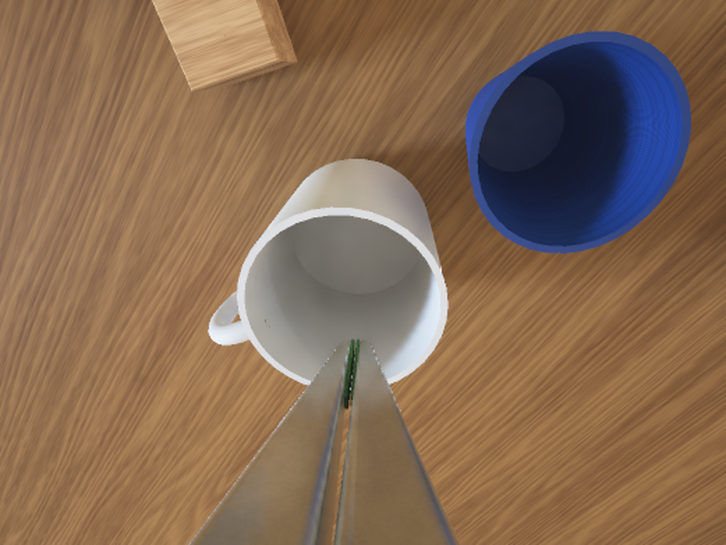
The straight-line distance between the gripper tips and the mug at column 342, row 275 is 15.0 centimetres.
To touch the cup at column 577, row 141, the robot must shift its gripper 10.4 centimetres right, 4.0 centimetres up and 12.4 centimetres forward.
In the comparison of point column 34, row 73 and the cube at column 222, row 20, the gripper's nearest is the cube at column 222, row 20.
